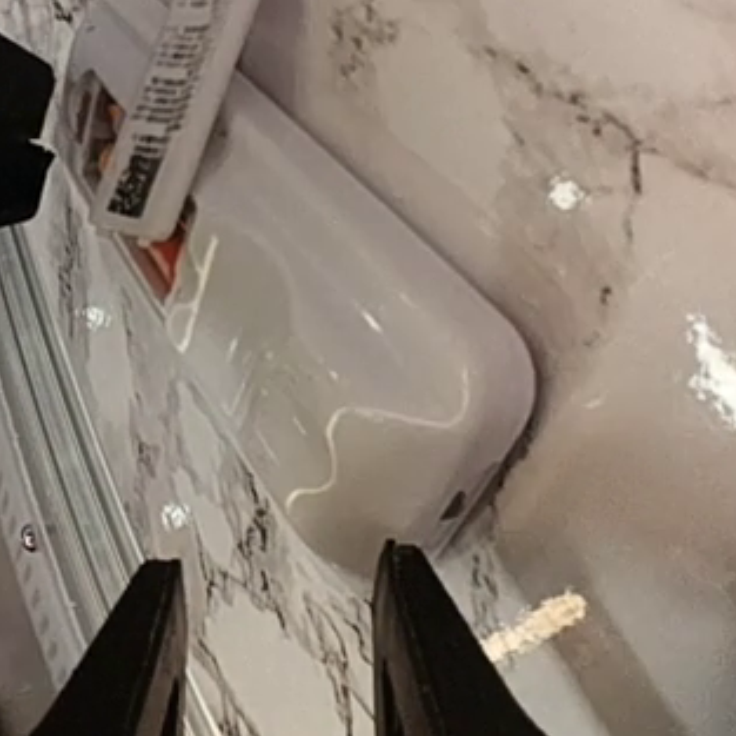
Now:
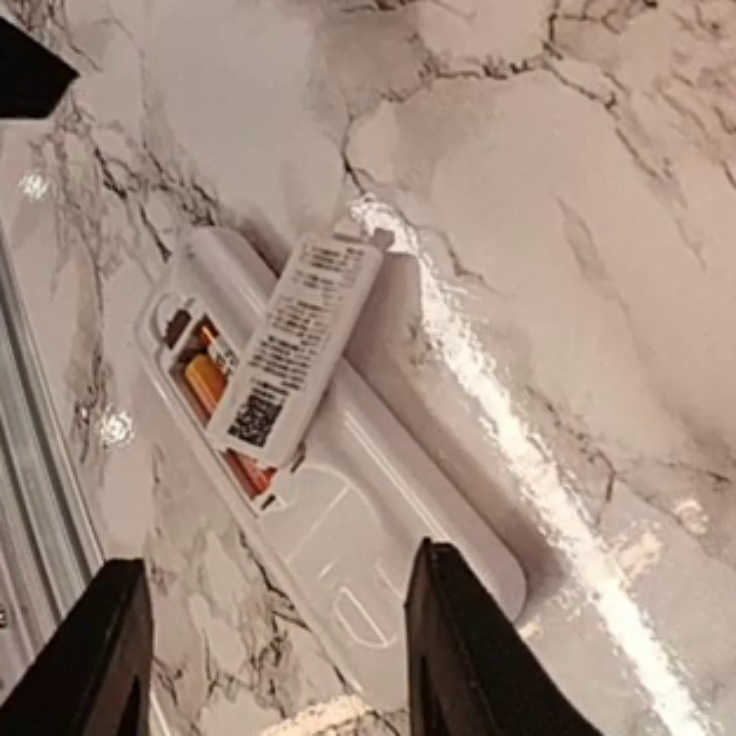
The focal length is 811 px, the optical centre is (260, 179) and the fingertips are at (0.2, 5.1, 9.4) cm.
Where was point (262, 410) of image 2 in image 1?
[145, 171]
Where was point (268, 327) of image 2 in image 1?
[152, 68]
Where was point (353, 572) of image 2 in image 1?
[272, 374]
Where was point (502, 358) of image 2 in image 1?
[445, 20]
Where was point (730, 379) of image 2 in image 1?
out of view
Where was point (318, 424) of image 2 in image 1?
[213, 171]
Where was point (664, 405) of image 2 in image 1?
[689, 5]
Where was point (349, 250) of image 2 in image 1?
out of view
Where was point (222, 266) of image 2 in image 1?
[118, 28]
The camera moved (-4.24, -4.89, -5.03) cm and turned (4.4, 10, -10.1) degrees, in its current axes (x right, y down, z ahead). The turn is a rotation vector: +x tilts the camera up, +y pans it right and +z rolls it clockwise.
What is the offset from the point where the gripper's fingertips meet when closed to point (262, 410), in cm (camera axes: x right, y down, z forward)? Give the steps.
In image 1: (145, 171)
Lens distortion: small
Without the rotation = (145, 171) rotated by (-4.4, -10, 10.1) degrees = (-6, 200)
Shift in x = -6 - 262 = -268 px
Pixels from centre = -6 - 260 = -266 px
Depth = (focal length × move right - pixels from centre × move ahead) / shift = (811 × (-4.24) - (-266) × (-5.03)) / (-268) = (-3438.64 - 1337.98) / (-268) = -4776.62 / (-268) = 17.8 cm
Right of the camera = (x - centre x) × depth / focal length = (262 - 260) × 17.8 / 811 = 0.0 cm
Down from the camera = (y - centre y) × depth / focal length = (410 - 179) × 17.8 / 811 = 5.1 cm
From the fingertips = (right, down, depth) - fingertips = (0.0, 5.1, 17.8) - (0.2, 5.1, 9.4) = (-0.2, 0.0, 8.4) cm
Is that point where the fingertips would close? no
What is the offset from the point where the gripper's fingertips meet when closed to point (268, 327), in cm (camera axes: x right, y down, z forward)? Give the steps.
In image 1: (152, 68)
Lens distortion: small
Without the rotation = (152, 68) rotated by (-4.4, -10, 10.1) degrees = (22, 97)
Shift in x = 22 - 268 = -246 px
Pixels from centre = 22 - 260 = -238 px
Depth = (focal length × move right - pixels from centre × move ahead) / shift = (811 × (-4.24) - (-238) × (-5.03)) / (-246) = (-3438.64 - 1197.14) / (-246) = -4635.78 / (-246) = 18.8 cm
Right of the camera = (x - centre x) × depth / focal length = (268 - 260) × 18.8 / 811 = 0.2 cm
Down from the camera = (y - centre y) × depth / focal length = (327 - 179) × 18.8 / 811 = 3.4 cm
From the fingertips = (right, down, depth) - fingertips = (0.2, 3.4, 18.8) - (0.2, 5.1, 9.4) = (0.0, -1.7, 9.4) cm
Is that point where the fingertips would close? no
